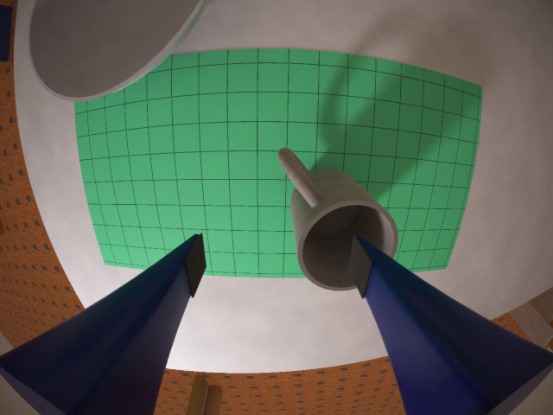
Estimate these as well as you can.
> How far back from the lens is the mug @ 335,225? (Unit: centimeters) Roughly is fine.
Approx. 23 centimeters.
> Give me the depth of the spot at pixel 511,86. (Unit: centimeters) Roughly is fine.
Approx. 17 centimeters.
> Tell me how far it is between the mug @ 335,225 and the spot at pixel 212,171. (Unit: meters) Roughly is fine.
Approx. 0.12 meters.
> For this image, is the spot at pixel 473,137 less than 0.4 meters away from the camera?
Yes.
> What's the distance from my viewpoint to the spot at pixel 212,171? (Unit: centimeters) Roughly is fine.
Approx. 21 centimeters.
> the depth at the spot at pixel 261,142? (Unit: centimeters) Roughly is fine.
Approx. 20 centimeters.
